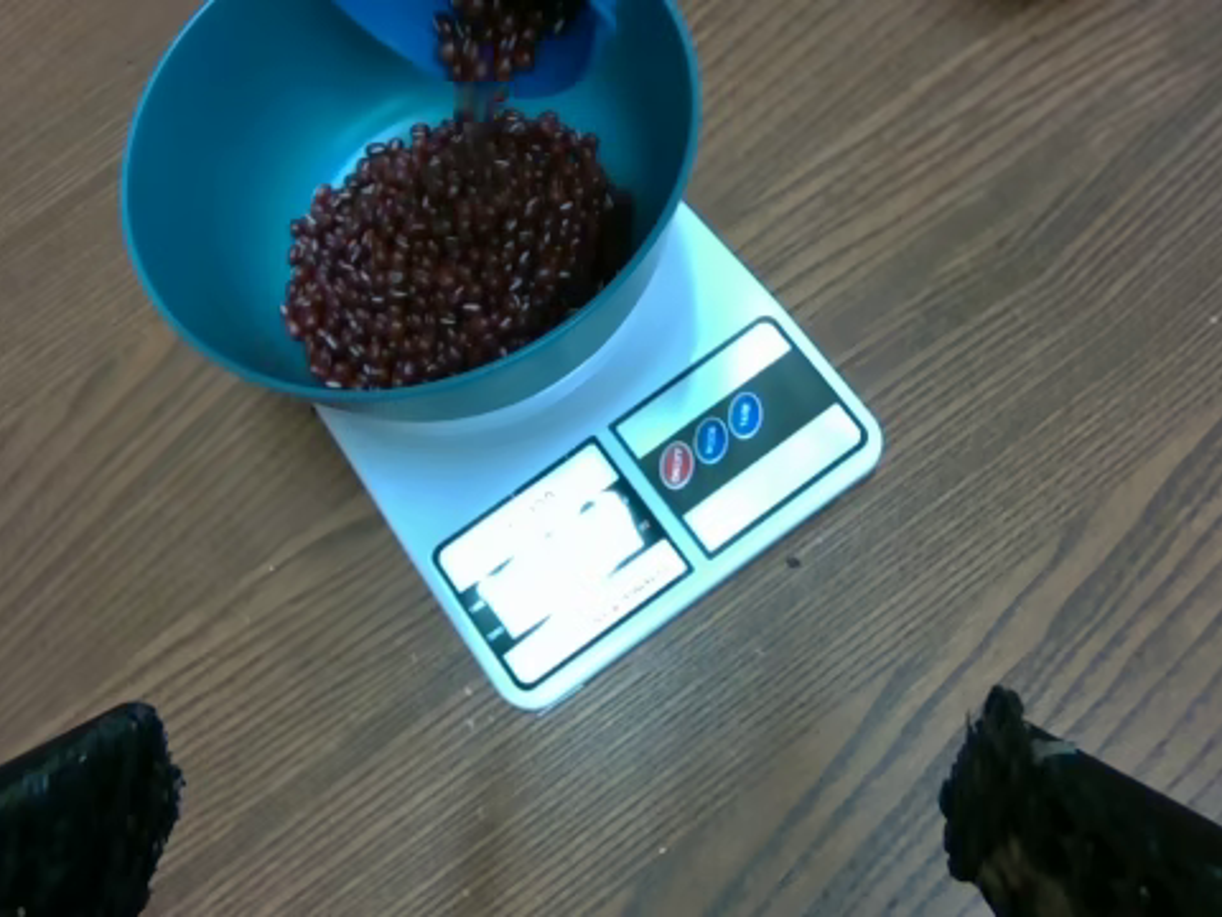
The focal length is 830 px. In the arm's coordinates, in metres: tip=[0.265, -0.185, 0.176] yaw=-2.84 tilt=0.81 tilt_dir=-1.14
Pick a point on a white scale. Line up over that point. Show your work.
White scale: at (589, 500)
Spot straight below the gripper: (649, 760)
Error right in the picture ≈ -0.017 m
Error up in the picture ≈ 0.081 m
Picture right, in the arm's axes = (cos(yaw), sin(yaw)) = (cos(-2.84), sin(-2.84)) = (-0.955, -0.297)
Picture up, in the arm's axes = (-sin(yaw), cos(yaw)) = (0.297, -0.955)
Move = error right * picture right + error up * picture up = -0.017 * (-0.955, -0.297) + 0.081 * (0.297, -0.955) = (0.040, -0.072) m
New position = tip + move = (0.265, -0.185) + (0.040, -0.072) = (0.305, -0.257) m
Distance to move = sqrt(0.040^2 + (-0.072)^2) = 0.082 m
Lined up before moving (within 0.02 m)? 0.082 >= 0.02, so no
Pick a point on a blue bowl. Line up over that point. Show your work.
Blue bowl: at (278, 90)
Spot straight below the gripper: (649, 760)
Error right in the picture ≈ -0.116 m
Error up in the picture ≈ 0.212 m
Picture right, in the arm's axes = (cos(yaw), sin(yaw)) = (cos(-2.84), sin(-2.84)) = (-0.955, -0.297)
Picture up, in the arm's axes = (-sin(yaw), cos(yaw)) = (0.297, -0.955)
Move = error right * picture right + error up * picture up = -0.116 * (-0.955, -0.297) + 0.212 * (0.297, -0.955) = (0.174, -0.168) m
New position = tip + move = (0.265, -0.185) + (0.174, -0.168) = (0.439, -0.353) m
Distance to move = sqrt(0.174^2 + (-0.168)^2) = 0.242 m
Lined up before moving (within 0.02 m)? 0.242 >= 0.02, so no
